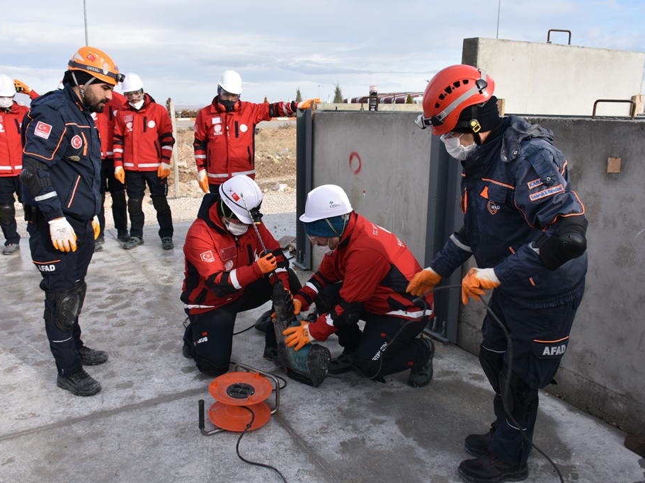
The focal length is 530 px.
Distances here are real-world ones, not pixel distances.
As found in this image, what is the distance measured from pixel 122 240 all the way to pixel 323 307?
415cm

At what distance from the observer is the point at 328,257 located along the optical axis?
12.1 feet

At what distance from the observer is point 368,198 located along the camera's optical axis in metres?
4.83

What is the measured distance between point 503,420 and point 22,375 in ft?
10.2

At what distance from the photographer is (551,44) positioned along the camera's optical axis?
651cm

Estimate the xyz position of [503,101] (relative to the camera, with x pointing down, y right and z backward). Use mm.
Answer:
(-877, 1129, -3329)

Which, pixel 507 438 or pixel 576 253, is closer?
pixel 576 253

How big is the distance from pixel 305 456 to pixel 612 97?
7156 millimetres

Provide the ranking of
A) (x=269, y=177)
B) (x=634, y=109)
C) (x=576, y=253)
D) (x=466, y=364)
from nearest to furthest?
(x=576, y=253), (x=634, y=109), (x=466, y=364), (x=269, y=177)

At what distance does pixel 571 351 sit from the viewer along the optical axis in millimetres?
3225

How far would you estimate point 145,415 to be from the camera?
3138 mm

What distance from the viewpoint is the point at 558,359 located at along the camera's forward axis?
238cm

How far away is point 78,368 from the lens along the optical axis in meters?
3.42

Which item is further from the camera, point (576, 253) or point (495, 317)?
point (495, 317)

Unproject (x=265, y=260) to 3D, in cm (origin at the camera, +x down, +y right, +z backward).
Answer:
(12, -36, -331)

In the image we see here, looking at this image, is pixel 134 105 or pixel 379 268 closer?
pixel 379 268

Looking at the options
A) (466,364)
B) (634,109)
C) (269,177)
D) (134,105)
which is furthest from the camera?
(269,177)

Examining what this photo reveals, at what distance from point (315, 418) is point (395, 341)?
27.8 inches

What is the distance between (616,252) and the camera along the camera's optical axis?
2873 mm

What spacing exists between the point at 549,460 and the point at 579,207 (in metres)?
1.35

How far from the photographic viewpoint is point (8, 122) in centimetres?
629

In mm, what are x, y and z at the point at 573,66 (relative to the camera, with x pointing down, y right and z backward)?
(-2261, 3238, -6897)

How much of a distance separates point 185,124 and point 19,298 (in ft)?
76.9
